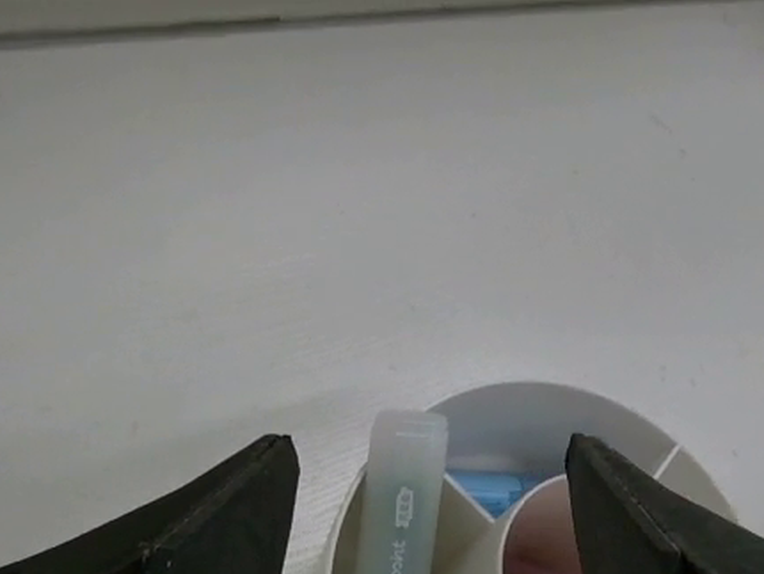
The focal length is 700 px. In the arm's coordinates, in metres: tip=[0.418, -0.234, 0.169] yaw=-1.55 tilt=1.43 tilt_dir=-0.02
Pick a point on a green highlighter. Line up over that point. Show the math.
Green highlighter: pixel (407, 441)
Where the gripper would land: (377, 541)
Offset right in the image ≈ 0.006 m
Offset up in the image ≈ 0.028 m
Image right, in the arm's axes = (cos(yaw), sin(yaw)) = (cos(-1.55), sin(-1.55)) = (0.021, -1.000)
Image up, in the arm's axes = (-sin(yaw), cos(yaw)) = (1.000, 0.021)
Move = offset right × image right + offset up × image up = 0.006 × (0.021, -1.000) + 0.028 × (1.000, 0.021) = (0.028, -0.005) m
New position = tip + move = (0.418, -0.234) + (0.028, -0.005) = (0.446, -0.239) m
Distance to move = √(0.028² + (-0.005)²) = 0.028 m
Lined up before moving (within 0.02 m)? 0.028 ≥ 0.02, so no
